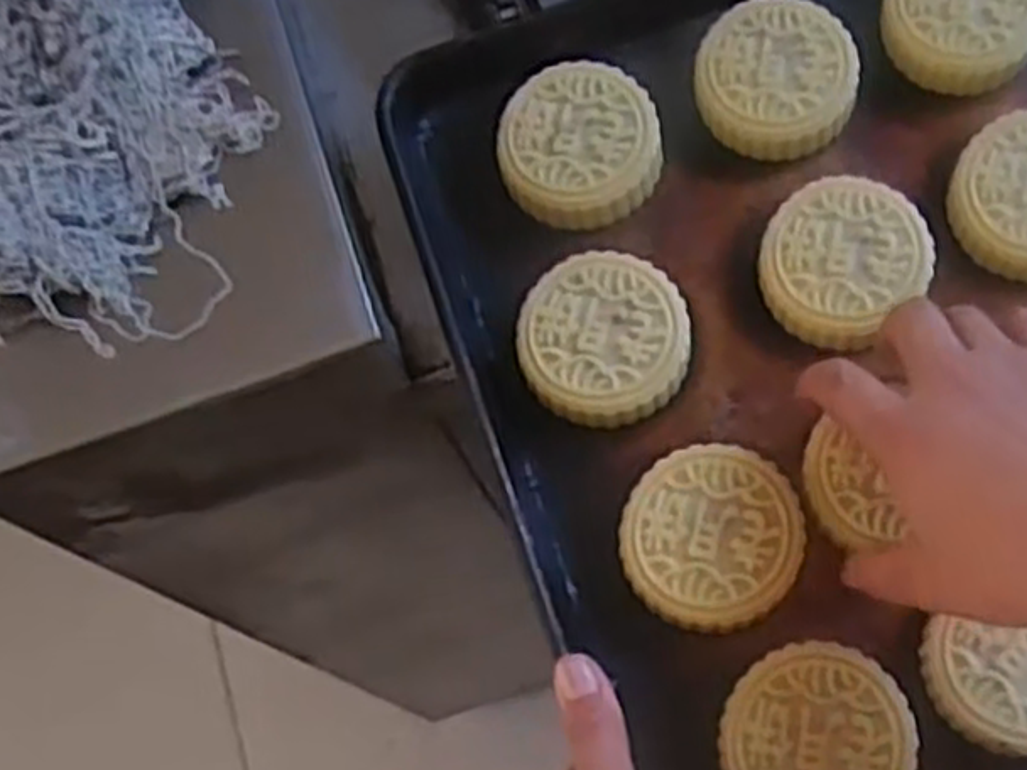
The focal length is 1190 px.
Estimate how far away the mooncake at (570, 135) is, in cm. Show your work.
Endpoints: (580, 59), (580, 230)
True size ≈ 7.5 cm
Apparent size = 230 − 59 = 171 px
Depth = focal length × true size ÷ apparent size = 1190 × 7.5 ÷ 171 = 52.2 cm
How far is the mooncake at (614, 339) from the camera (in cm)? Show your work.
Endpoints: (605, 250), (605, 429)
True size ≈ 7.5 cm
Apparent size = 429 − 250 = 179 px
Depth = focal length × true size ÷ apparent size = 1190 × 7.5 ÷ 179 = 49.9 cm
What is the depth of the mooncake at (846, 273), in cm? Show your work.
Endpoints: (757, 263), (935, 263)
True size ≈ 7.5 cm
Apparent size = 935 − 757 = 178 px
Depth = focal length × true size ÷ apparent size = 1190 × 7.5 ÷ 178 = 50.1 cm
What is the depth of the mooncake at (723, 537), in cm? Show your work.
Endpoints: (714, 442), (714, 632)
True size ≈ 7.4 cm
Apparent size = 632 − 442 = 190 px
Depth = focal length × true size ÷ apparent size = 1190 × 7.4 ÷ 190 = 46.3 cm
